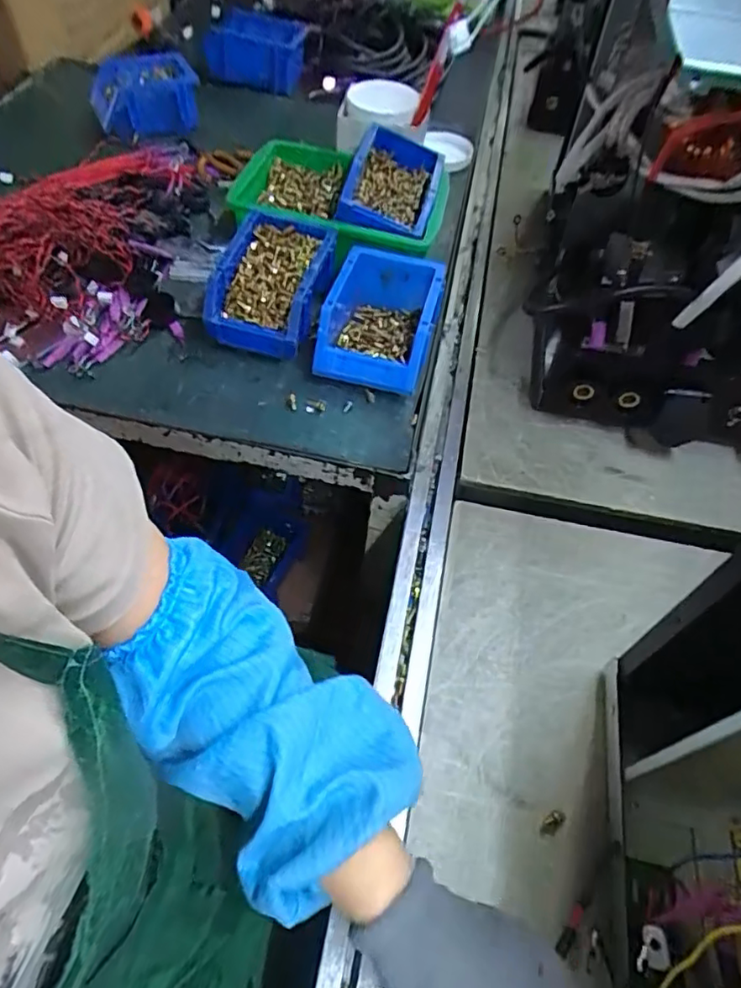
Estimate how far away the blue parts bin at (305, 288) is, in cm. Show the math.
Edge pixels: (293, 219), (242, 350)
Real span: about 15.6 cm
Span in the image = sqrt((293 - 242)^2 + (350 - 219)^2) = 141 px
Focal length: about 580 px
Distance = focal length * real span / span in the image = 580 * 15.6 / 141 = 64.2 cm
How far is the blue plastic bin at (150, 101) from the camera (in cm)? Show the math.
Edge pixels: (89, 96), (196, 96)
Real span: about 15.8 cm
Span in the image = 196 - 89 = 107 px
Distance = focal length * real span / span in the image = 580 * 15.8 / 107 = 85.6 cm
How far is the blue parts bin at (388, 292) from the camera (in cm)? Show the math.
Edge pixels: (394, 253), (364, 387)
Real span: about 14.8 cm
Span in the image = sqrt((394 - 364)^2 + (387 - 253)^2) = 137 px
Distance = focal length * real span / span in the image = 580 * 14.8 / 137 = 62.7 cm
